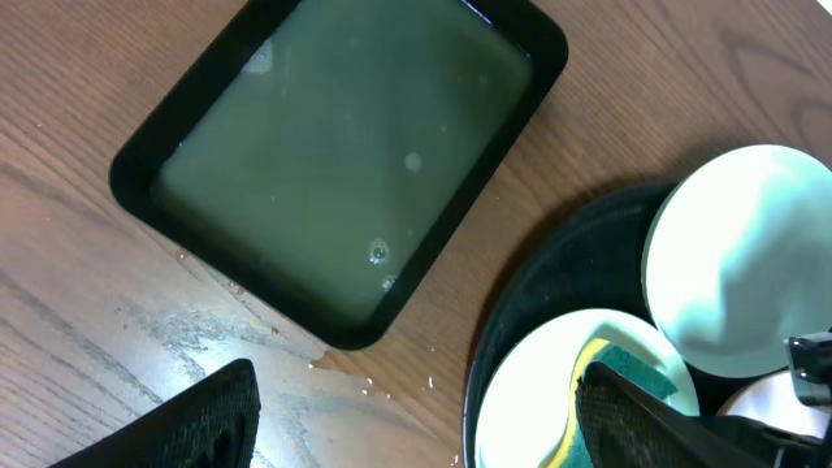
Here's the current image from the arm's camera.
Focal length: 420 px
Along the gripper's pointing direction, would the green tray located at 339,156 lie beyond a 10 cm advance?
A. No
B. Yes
B. Yes
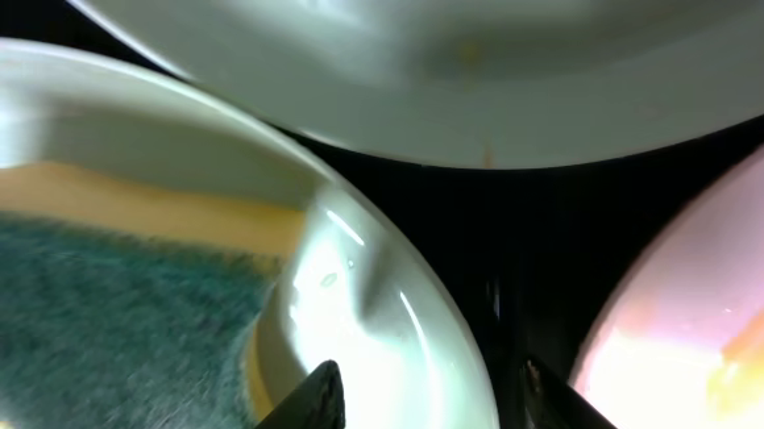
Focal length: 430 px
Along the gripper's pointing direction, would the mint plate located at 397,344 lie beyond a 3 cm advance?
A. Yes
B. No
B. No
